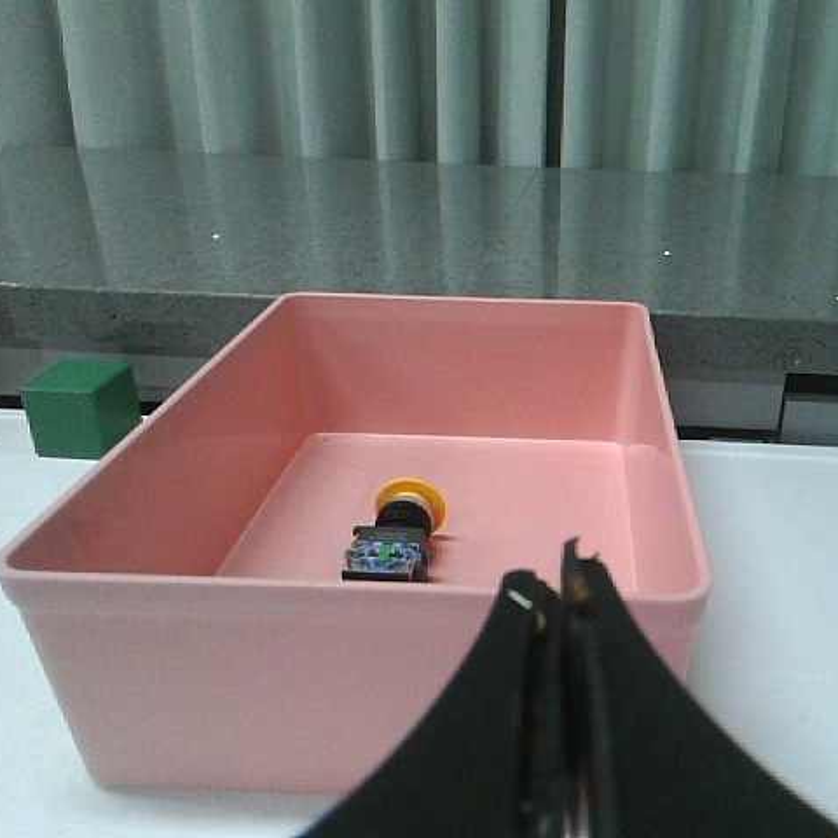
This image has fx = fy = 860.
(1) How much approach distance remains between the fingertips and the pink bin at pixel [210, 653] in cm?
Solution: 14.5 centimetres
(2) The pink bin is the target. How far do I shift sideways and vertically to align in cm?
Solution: 11.6 centimetres left; 11.2 centimetres down
